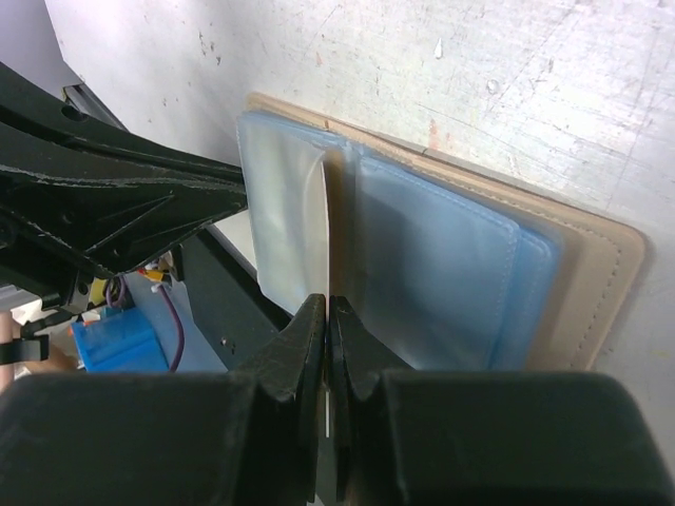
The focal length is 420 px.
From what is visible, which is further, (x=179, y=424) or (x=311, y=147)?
(x=311, y=147)

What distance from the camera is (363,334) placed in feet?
0.338

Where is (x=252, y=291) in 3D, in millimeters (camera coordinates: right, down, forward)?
(-56, 27, 284)

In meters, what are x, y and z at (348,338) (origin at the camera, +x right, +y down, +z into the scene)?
(0.003, 0.021, 0.099)

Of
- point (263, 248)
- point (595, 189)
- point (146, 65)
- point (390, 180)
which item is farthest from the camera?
point (146, 65)

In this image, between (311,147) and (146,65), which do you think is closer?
(311,147)

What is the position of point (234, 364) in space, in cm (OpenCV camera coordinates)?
(-8.8, 9.9, 36.4)

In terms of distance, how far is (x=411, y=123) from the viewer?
0.385 feet

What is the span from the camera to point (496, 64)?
9.2cm

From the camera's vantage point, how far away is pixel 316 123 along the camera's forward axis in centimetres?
15.1

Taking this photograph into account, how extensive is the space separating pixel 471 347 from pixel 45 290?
180 mm

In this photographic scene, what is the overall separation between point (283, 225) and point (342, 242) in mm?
36

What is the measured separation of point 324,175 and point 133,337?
673 mm

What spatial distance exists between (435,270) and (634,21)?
0.237ft

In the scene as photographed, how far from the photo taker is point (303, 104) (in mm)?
155

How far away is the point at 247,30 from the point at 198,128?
0.297ft

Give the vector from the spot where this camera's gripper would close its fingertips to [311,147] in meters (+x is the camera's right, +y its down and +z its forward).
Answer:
(-0.006, -0.057, 0.003)

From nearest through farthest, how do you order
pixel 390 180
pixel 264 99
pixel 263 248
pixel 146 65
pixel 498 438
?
pixel 498 438, pixel 390 180, pixel 264 99, pixel 263 248, pixel 146 65

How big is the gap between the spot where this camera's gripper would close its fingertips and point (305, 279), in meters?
0.039

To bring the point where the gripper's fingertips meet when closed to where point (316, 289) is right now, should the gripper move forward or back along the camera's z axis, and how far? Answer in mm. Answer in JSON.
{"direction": "forward", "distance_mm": 31}

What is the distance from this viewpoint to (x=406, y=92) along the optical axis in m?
0.115

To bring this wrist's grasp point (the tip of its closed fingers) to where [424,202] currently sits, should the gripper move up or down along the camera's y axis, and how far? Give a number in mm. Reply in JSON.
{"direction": "up", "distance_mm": 32}

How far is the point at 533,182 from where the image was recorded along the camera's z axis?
0.095 m

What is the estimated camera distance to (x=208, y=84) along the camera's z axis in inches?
8.44

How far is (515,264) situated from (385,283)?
0.053 metres

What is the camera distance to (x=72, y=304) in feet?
0.608

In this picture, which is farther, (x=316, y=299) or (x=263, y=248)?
(x=263, y=248)
